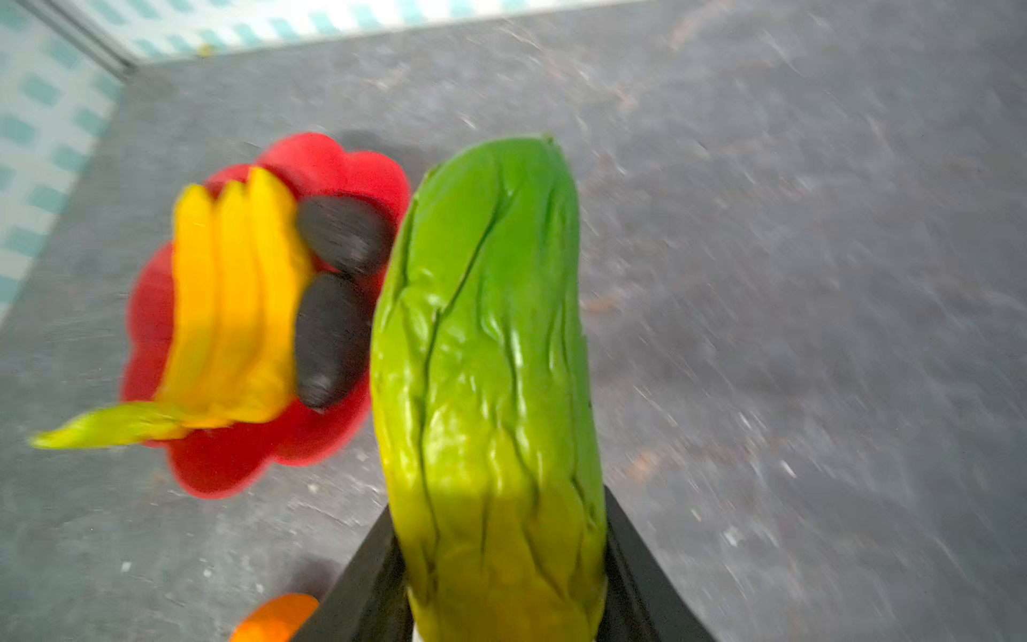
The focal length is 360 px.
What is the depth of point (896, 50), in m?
0.26
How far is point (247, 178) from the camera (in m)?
0.30
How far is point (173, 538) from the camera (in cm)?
27.5
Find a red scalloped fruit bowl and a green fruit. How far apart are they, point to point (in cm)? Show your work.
Red scalloped fruit bowl: at (219, 460), depth ≈ 23.8 cm
Green fruit: at (479, 359), depth ≈ 6.4 cm
Difference in the image plane ≈ 20.4 cm
Depth difference = 23.8 - 6.4 = 17.4 cm
Distance = √(difference in the image plane² + depth difference²) = √(20.4² + 17.4²) = 26.8 cm
